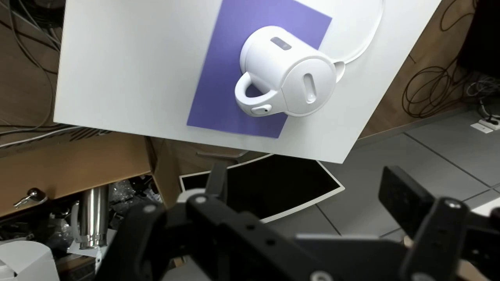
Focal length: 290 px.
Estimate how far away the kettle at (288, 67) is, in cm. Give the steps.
Physical size ≈ 15.4 cm
Endpoints: (262, 116), (303, 41)
Size in the image = √((303 − 262)² + (116 − 41)²) = 85 px
Distance = focal length × physical size / size in the image = 290 × 15.4 / 85 = 52.5 cm
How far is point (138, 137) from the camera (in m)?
1.095
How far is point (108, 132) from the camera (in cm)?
114.6
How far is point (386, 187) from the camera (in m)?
0.155
